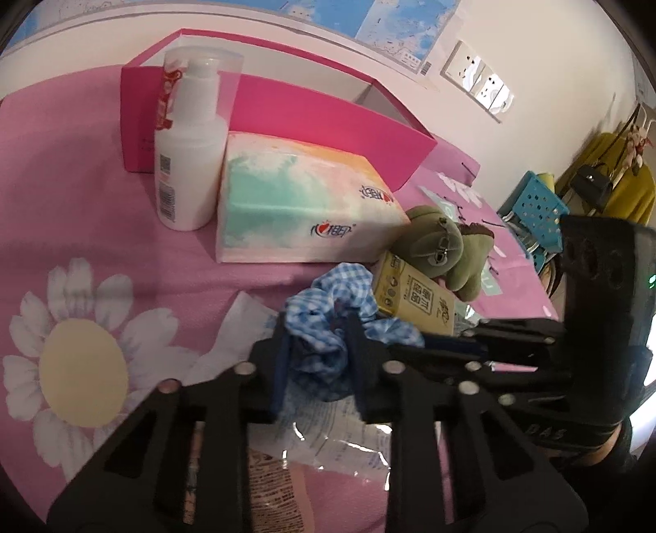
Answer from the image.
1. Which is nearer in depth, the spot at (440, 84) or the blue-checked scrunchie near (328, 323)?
The blue-checked scrunchie near (328, 323)
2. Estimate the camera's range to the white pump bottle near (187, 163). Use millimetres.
117 mm
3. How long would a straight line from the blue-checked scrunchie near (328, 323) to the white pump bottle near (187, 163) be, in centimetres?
11.1 cm
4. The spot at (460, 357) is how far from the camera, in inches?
4.1 in
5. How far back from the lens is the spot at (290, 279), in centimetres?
16.1 cm
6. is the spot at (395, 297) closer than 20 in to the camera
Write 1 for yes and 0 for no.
1
